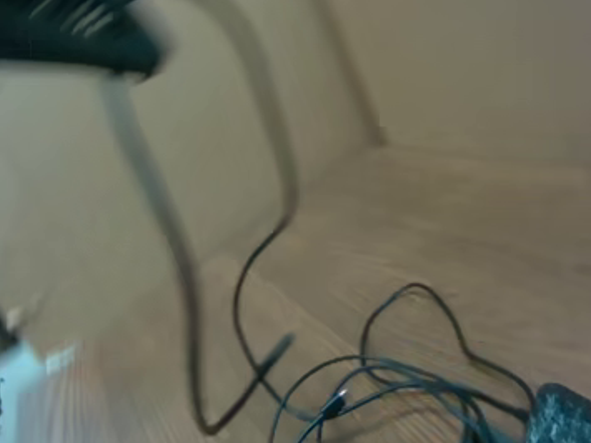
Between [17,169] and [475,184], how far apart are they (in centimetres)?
70.4

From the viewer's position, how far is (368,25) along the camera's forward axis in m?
0.907

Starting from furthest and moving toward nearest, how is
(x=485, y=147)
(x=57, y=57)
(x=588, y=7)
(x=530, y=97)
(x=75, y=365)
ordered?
1. (x=75, y=365)
2. (x=485, y=147)
3. (x=530, y=97)
4. (x=588, y=7)
5. (x=57, y=57)

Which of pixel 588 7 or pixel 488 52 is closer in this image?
pixel 588 7

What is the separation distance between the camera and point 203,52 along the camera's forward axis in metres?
0.938

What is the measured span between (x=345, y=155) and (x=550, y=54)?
0.504 meters

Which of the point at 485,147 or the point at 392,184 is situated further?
the point at 392,184

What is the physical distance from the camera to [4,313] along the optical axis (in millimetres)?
871

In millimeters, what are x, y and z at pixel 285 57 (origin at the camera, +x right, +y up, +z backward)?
(-20, 307, -1006)

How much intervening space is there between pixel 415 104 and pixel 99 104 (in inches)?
20.89

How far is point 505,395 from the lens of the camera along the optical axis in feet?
1.517

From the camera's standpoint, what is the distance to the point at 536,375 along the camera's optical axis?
466 mm

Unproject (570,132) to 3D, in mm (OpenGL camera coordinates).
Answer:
(341, 111, -686)

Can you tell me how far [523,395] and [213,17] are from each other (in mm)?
769

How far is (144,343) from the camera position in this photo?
33.26 inches

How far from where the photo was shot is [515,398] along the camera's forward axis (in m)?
0.456

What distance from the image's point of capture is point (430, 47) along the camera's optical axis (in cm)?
80.9

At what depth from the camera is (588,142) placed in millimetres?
671

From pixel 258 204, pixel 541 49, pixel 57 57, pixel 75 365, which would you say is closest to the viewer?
pixel 57 57

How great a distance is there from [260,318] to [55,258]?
1.271 ft

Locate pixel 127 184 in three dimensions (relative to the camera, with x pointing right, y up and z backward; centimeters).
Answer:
(-29.1, 6.5, -92.0)

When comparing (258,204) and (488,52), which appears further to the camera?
(258,204)

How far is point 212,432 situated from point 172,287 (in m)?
0.423
